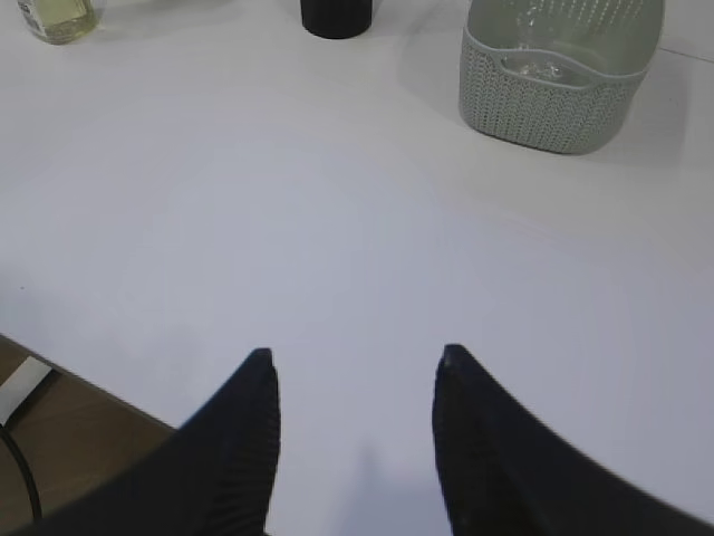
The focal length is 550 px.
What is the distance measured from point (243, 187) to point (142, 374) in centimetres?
17.3

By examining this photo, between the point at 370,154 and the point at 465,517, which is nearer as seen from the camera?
the point at 465,517

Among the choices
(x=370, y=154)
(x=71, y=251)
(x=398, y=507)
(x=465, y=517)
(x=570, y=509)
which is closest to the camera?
(x=570, y=509)

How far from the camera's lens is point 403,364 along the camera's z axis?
36.1 centimetres

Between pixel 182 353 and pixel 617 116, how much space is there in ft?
1.263

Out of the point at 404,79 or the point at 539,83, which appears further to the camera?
the point at 404,79

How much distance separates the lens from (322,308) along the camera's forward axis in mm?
386

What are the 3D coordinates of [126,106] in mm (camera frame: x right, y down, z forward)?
(-219, -132, 519)

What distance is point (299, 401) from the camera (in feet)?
1.128

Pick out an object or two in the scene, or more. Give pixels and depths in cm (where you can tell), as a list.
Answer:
- clear plastic sheet [536,61]
- grey-green basket [552,101]: 44.0 cm

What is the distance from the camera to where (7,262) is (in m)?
0.407

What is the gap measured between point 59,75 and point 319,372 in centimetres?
41.6

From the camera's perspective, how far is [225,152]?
1.584 ft

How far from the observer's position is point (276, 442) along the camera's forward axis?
11.1 centimetres

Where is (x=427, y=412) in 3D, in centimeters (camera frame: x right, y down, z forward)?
(4.3, 10.3, 34.1)

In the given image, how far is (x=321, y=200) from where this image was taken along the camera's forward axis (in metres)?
0.449

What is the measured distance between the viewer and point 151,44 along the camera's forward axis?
58.4 cm

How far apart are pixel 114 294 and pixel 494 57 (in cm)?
33.6
